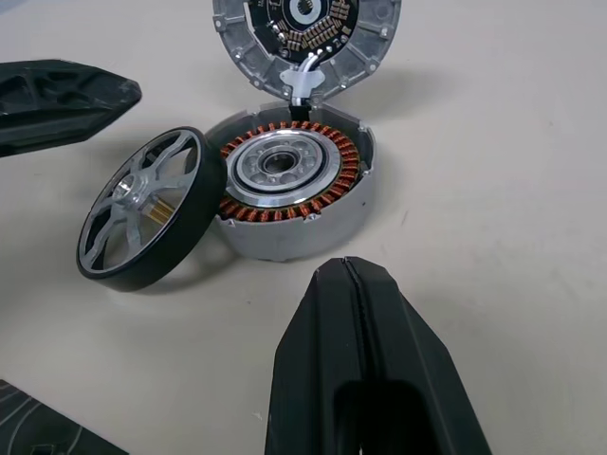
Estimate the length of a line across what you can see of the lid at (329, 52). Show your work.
Actual size ≈ 8.2 cm
Edges: (229, 52), (386, 52)
Apparent size = 386 - 229 = 157 px
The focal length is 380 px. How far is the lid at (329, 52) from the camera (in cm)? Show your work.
Depth = focal length × actual size / apparent size = 380 × 8.2 / 157 = 19.8 cm
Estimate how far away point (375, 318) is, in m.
0.07
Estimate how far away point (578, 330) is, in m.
0.14
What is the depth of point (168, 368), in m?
0.15
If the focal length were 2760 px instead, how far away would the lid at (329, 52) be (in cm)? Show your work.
Depth = focal length × actual size / apparent size = 2760 × 8.2 / 157 = 144.2 cm
